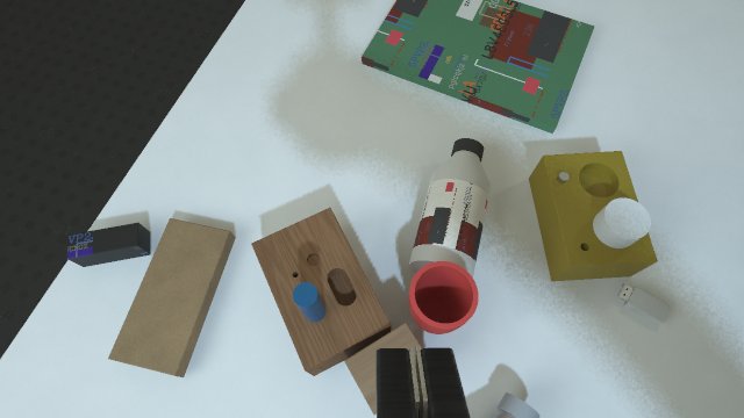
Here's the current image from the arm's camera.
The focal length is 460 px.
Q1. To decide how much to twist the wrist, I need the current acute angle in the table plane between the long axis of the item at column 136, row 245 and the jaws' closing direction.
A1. About 10 degrees.

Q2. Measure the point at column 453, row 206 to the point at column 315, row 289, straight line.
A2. About 15.1 cm.

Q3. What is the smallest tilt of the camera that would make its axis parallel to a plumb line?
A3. About 24 degrees.

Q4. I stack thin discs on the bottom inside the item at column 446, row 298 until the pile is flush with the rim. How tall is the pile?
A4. About 7.5 cm.

